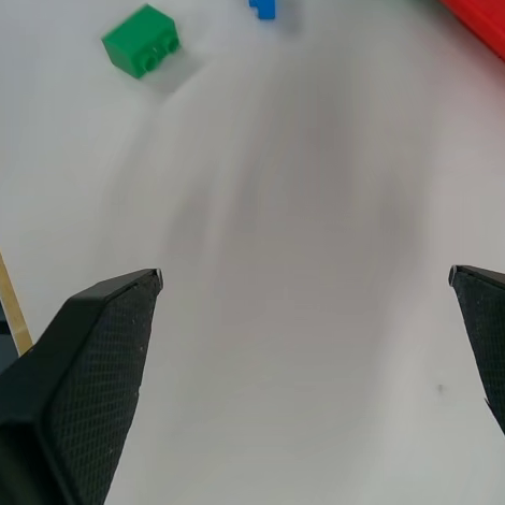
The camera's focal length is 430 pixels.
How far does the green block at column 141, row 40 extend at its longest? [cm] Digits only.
3.6
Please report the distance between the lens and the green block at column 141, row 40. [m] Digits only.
0.202
